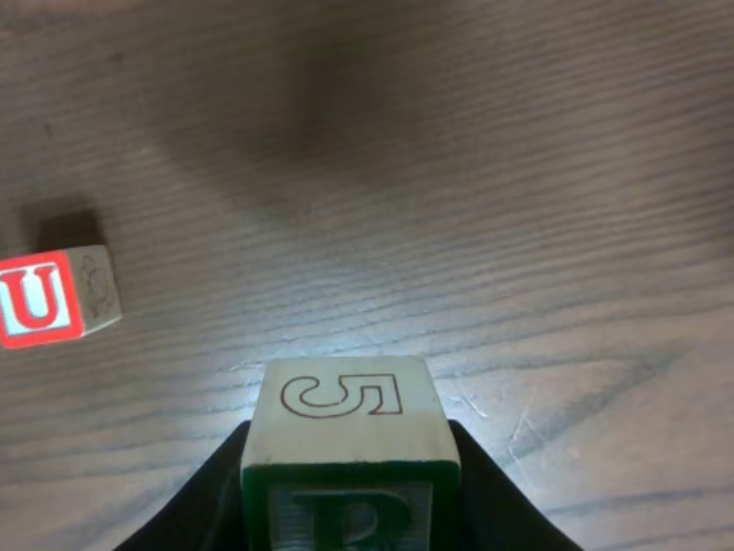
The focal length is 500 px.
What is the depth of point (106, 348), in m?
0.199
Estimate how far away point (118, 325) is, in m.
0.198
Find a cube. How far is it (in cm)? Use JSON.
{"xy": [349, 476], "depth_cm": 7.0}
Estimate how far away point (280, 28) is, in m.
0.185
